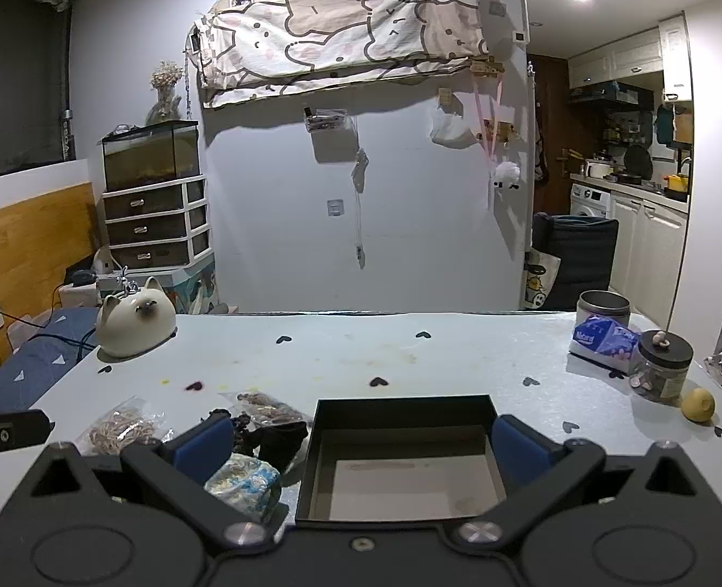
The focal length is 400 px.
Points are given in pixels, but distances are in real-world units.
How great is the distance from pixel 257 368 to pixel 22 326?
3.195ft

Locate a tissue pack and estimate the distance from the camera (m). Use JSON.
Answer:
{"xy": [604, 341], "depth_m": 0.576}

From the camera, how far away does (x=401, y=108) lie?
1221mm

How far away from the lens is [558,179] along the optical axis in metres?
3.09

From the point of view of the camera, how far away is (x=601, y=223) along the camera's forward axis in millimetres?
1336

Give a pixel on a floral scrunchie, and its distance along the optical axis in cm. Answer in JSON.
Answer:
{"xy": [244, 484], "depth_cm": 34.4}

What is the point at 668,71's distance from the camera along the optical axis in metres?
1.46

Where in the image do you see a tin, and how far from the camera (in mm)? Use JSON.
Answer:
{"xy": [604, 311], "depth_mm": 651}

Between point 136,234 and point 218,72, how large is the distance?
0.62m

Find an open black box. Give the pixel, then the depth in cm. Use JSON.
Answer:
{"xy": [401, 463], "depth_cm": 42.7}

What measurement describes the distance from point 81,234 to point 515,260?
5.506 ft

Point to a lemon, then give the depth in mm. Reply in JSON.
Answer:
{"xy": [698, 403], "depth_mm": 407}

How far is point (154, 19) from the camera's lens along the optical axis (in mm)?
1125

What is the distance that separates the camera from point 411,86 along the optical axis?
46.76 inches

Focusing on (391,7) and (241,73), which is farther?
(241,73)

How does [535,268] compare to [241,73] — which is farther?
[535,268]

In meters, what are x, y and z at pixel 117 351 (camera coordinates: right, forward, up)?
(-0.472, 0.670, -0.105)

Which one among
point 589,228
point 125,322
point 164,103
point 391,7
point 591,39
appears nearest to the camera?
point 125,322

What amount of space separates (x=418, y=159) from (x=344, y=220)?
329 mm

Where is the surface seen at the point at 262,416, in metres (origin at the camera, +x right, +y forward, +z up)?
(-0.116, 0.445, -0.142)

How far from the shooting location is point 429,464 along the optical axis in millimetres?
423

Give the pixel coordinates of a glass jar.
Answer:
[663, 363]

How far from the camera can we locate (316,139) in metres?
1.28
